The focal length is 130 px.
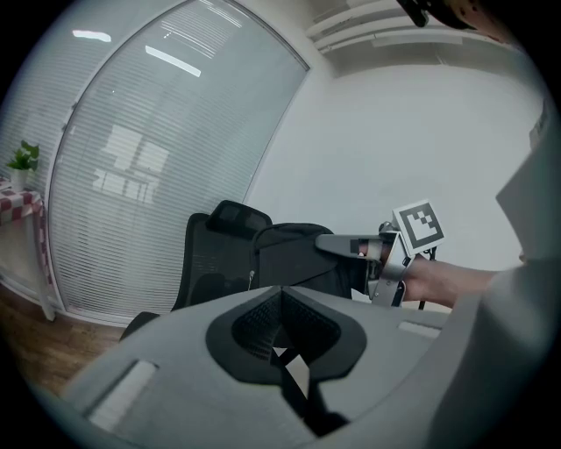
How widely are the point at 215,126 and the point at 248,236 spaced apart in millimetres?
619

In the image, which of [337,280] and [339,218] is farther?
[339,218]

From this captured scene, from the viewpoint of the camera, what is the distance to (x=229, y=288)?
59.4 centimetres

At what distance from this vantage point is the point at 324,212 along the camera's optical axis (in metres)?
0.678

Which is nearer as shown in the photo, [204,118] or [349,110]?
[204,118]

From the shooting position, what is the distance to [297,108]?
2.707 feet

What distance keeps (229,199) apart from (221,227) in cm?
18.8

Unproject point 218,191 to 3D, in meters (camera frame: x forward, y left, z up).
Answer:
(0.686, 0.343, 0.174)

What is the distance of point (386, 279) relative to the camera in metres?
0.140

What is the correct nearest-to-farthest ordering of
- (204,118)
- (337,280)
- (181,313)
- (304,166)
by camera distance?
(181,313)
(337,280)
(204,118)
(304,166)

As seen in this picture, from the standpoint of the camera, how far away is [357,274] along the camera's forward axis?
7.71 inches

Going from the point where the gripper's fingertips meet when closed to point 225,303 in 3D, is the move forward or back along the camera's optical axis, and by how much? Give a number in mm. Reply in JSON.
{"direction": "back", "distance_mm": 34}

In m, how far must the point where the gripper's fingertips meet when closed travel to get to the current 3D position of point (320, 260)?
0.107

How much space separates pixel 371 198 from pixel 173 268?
111.6 centimetres

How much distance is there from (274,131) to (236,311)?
991mm

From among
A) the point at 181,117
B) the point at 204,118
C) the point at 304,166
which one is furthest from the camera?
the point at 304,166

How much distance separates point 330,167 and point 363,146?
0.797ft

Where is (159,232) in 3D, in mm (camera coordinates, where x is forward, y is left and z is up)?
(529, 606, -50)

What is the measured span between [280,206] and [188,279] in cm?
60.7

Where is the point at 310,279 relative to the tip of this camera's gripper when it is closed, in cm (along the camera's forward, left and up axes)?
(8.1, -3.8, -3.3)

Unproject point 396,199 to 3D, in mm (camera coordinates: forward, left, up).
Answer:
(493, -537, 109)

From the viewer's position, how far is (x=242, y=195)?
0.790m

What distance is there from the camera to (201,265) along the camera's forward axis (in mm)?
556

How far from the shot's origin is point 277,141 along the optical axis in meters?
0.839

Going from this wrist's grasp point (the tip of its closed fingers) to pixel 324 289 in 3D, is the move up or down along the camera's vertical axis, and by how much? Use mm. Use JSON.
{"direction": "down", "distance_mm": 52}

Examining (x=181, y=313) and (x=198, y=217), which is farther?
(x=198, y=217)

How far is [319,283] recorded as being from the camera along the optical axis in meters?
0.191
